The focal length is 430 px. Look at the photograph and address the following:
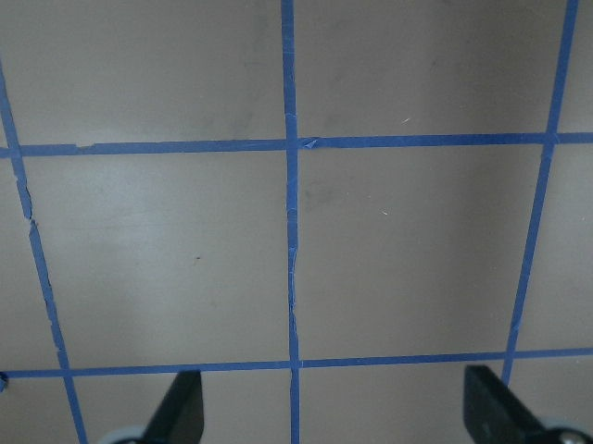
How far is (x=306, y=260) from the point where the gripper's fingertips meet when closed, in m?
0.264

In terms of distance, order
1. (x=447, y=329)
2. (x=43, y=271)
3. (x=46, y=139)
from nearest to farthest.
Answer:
(x=46, y=139)
(x=43, y=271)
(x=447, y=329)

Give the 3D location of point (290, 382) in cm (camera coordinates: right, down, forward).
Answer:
(-0.8, 17.5, 47.3)

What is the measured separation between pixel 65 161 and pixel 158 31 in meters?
0.141

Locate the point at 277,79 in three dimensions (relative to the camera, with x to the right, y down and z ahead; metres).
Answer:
(-0.017, -0.123, 0.364)

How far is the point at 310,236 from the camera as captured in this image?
41.5 centimetres

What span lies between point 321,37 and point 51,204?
28.4 centimetres

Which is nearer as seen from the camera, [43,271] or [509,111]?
[509,111]

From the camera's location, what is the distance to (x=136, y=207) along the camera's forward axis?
397 millimetres

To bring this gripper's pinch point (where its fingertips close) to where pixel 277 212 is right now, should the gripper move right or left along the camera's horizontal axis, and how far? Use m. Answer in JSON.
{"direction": "left", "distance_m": 0.031}

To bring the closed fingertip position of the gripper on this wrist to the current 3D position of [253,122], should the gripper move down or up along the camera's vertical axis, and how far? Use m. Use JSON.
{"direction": "up", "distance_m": 0.146}

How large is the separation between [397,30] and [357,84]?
0.175 ft

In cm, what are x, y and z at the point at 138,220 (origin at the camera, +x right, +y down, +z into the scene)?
(-14.9, -0.3, 40.1)

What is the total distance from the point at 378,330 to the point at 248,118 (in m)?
0.254

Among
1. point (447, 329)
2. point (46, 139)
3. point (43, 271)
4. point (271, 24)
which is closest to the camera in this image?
point (271, 24)

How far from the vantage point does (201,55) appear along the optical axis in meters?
0.356

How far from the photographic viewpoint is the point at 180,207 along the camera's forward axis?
1.308 feet

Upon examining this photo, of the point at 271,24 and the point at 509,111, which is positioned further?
the point at 509,111

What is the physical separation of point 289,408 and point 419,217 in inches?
10.18

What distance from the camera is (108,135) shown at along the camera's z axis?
0.374m

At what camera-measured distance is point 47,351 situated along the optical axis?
445mm

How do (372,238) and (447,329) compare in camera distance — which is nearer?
(372,238)

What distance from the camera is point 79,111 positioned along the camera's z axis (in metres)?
0.366

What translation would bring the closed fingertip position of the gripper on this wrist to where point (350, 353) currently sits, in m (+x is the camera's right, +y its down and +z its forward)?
(0.045, 0.082, 0.303)

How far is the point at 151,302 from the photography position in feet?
1.414

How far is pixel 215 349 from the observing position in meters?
0.453

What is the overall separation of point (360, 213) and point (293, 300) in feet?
0.370
